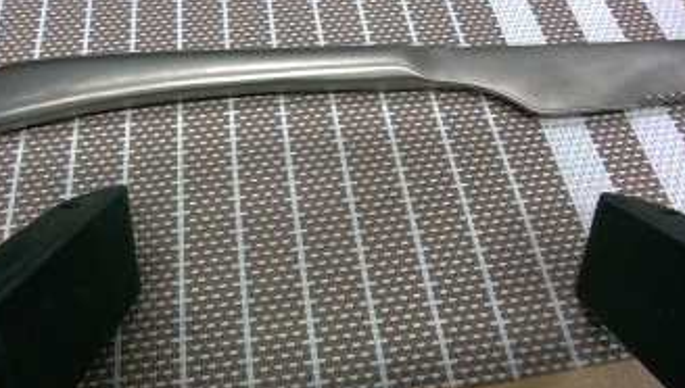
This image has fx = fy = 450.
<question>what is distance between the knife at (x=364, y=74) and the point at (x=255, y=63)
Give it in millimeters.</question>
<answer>27 mm</answer>
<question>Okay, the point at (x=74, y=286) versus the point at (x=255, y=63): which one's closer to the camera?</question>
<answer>the point at (x=74, y=286)</answer>
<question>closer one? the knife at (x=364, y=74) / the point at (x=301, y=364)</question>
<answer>the point at (x=301, y=364)</answer>
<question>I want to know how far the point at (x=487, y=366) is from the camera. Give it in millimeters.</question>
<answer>91 mm</answer>
